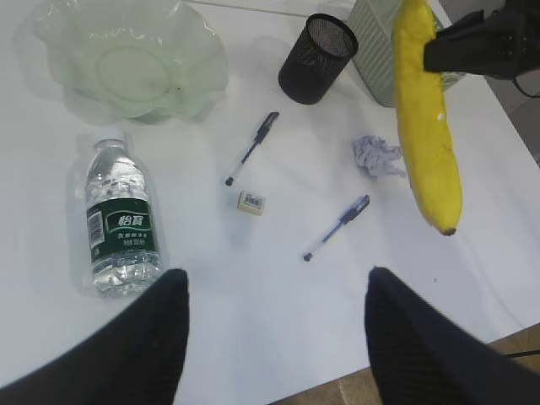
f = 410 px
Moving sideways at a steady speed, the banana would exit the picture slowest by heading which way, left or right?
left
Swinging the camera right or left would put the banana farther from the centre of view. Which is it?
left
